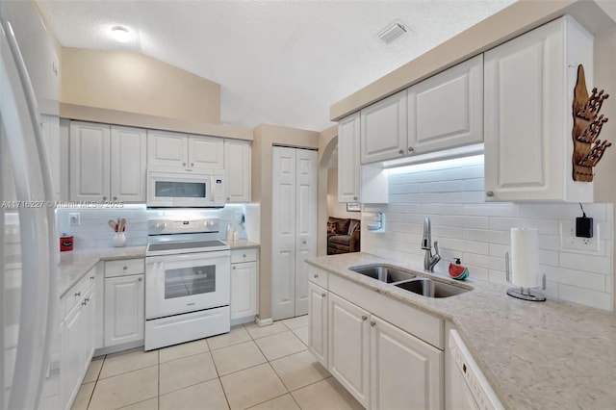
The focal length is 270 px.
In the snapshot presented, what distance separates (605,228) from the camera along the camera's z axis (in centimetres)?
127

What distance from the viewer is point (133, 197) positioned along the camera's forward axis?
2.84 m

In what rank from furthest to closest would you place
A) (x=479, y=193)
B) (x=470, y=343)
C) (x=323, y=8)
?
(x=323, y=8) > (x=479, y=193) > (x=470, y=343)

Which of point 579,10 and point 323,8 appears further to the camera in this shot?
point 323,8

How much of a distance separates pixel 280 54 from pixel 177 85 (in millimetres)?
1530

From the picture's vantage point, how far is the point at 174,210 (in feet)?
10.6

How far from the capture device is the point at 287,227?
10.9 feet

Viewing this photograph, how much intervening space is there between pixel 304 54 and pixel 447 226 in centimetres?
223

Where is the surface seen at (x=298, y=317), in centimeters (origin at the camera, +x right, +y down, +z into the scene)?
(-11, 140, 338)

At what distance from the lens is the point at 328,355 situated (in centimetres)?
211

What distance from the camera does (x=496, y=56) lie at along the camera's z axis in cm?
141

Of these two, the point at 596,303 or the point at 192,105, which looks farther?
the point at 192,105

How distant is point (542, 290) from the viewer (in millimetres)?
1458

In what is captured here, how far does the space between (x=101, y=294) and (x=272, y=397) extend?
1781 mm

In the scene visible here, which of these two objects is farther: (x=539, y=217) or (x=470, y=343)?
(x=539, y=217)

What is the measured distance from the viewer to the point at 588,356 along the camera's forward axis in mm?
895

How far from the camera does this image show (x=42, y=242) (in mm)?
555

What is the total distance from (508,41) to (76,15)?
3544mm

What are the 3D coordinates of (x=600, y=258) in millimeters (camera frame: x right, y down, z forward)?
(1386, 253, 1285)

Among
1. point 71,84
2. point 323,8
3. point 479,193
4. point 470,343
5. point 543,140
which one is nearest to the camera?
point 470,343

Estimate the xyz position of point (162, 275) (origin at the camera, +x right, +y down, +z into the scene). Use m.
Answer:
(-1.44, 0.70, 2.67)

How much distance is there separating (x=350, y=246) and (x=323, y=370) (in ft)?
13.6

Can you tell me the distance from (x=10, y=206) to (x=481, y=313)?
1.64 metres
